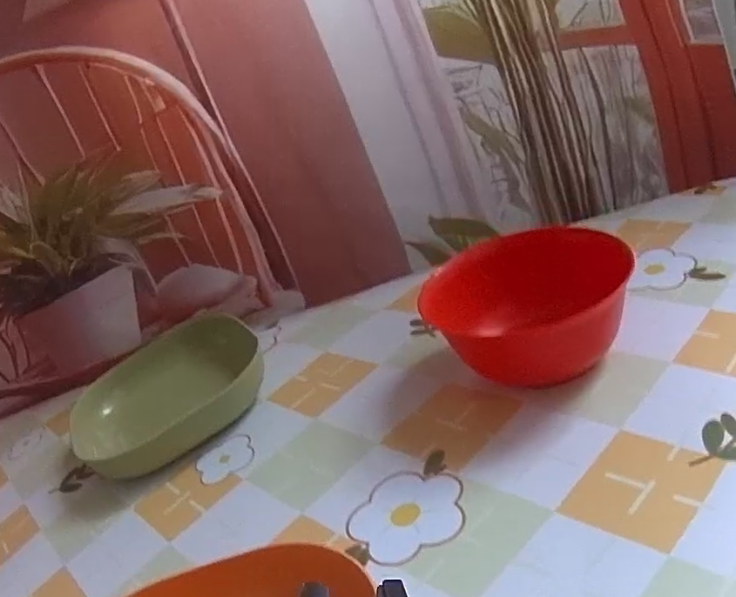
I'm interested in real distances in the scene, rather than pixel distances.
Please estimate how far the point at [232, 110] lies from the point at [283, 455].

13.7 inches

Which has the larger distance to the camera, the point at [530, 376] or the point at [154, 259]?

the point at [154, 259]

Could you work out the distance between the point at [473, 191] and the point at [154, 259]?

12.6 inches

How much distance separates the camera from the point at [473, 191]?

24.8 inches

